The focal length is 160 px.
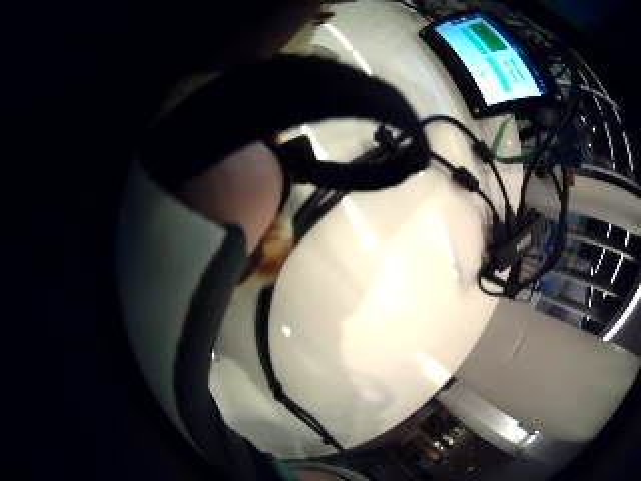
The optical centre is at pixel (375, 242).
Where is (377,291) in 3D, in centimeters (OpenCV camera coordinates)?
(0.1, 3.4, 11.2)

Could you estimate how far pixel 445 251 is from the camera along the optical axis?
132 mm

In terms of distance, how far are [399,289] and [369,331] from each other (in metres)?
0.041

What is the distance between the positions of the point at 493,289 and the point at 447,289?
124mm

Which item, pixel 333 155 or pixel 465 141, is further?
pixel 465 141

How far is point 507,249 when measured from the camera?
5.24 inches

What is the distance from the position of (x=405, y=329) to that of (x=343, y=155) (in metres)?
0.141

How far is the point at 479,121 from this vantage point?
133 mm

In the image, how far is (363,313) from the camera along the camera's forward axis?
110mm

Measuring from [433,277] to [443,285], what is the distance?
0.059ft

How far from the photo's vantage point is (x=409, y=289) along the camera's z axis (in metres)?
0.123

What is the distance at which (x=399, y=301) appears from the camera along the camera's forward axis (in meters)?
0.121

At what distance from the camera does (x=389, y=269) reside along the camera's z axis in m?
0.112

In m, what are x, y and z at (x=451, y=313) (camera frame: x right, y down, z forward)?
(0.082, 0.077, 0.154)

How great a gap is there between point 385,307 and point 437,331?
0.270 feet

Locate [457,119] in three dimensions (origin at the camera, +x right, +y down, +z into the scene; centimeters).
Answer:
(8.0, -12.0, 11.7)

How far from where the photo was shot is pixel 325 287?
0.317 feet

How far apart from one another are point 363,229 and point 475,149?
144 mm

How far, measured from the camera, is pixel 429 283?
131mm
